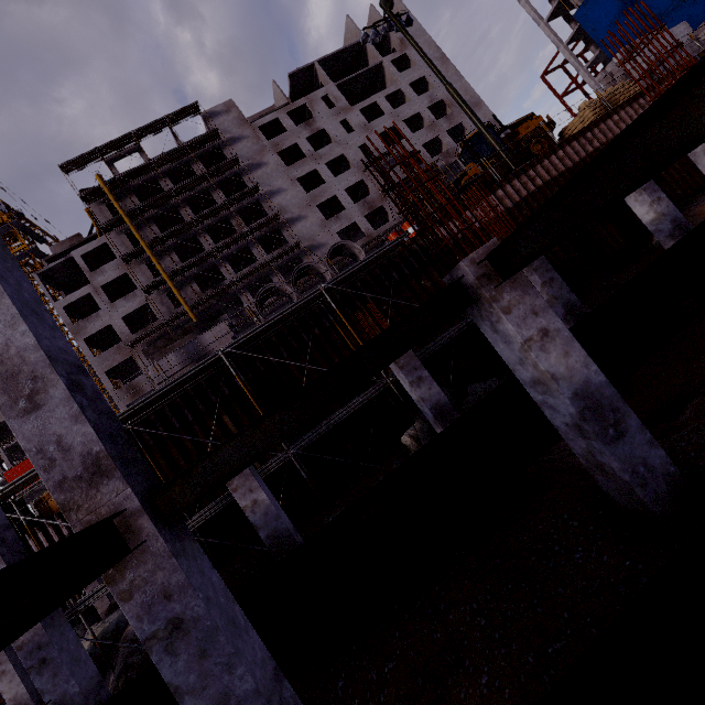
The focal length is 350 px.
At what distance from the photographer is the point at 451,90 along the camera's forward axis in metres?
17.5

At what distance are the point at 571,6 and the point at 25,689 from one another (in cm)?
7537

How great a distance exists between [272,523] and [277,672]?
4530mm

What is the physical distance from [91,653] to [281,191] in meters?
40.6

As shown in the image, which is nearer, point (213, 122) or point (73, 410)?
point (73, 410)

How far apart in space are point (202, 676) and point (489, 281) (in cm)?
509

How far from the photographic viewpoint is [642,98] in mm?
18109

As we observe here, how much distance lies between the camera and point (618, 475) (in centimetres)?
424

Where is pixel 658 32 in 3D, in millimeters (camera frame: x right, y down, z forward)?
(4912, -5142, 5664)

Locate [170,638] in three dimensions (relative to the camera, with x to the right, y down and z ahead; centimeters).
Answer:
(-170, 266, 329)

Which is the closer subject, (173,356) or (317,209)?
(173,356)

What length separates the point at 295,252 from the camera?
129ft

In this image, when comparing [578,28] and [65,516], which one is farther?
[578,28]

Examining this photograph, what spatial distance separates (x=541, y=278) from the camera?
1020 centimetres

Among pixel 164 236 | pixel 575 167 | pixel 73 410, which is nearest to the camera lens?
pixel 73 410

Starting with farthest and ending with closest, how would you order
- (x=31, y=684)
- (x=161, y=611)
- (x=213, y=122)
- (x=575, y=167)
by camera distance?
(x=213, y=122) → (x=575, y=167) → (x=31, y=684) → (x=161, y=611)

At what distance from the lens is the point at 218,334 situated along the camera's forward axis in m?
16.4

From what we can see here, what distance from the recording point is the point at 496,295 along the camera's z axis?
4.35m

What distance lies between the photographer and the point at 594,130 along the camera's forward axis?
1722cm

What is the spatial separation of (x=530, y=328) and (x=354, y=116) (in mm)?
48819

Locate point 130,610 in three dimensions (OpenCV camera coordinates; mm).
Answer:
(-2070, 2409, 3287)

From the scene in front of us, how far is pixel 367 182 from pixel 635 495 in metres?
43.9

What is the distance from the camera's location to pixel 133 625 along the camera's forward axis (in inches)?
129
